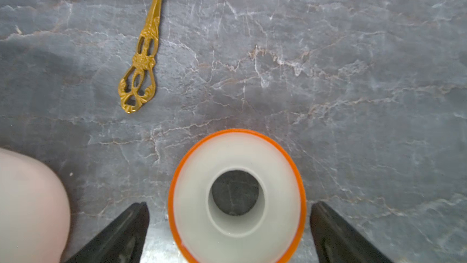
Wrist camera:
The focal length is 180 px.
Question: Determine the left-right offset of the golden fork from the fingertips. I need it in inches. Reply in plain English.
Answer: In the left-right direction, the golden fork is displaced from the claw by 2.6 in to the left.

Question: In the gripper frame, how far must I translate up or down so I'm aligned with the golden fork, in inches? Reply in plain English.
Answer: In tool coordinates, the vertical delta from the gripper's pointing axis to the golden fork is 1.5 in up.

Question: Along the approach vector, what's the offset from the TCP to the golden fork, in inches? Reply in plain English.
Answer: Counting only the direction the gripper points, the golden fork is ahead of the jaw tips by 2.1 in.

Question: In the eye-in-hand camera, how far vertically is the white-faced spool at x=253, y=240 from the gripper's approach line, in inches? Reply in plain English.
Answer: For the arm to point straight at the white-faced spool, its up/down shift in the gripper's own frame is 0.6 in down.

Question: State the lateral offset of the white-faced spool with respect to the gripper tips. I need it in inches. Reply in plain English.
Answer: The lateral shift required before the jaws line up with the white-faced spool is 0.5 in to the right.

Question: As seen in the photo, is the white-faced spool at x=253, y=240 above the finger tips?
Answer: No.

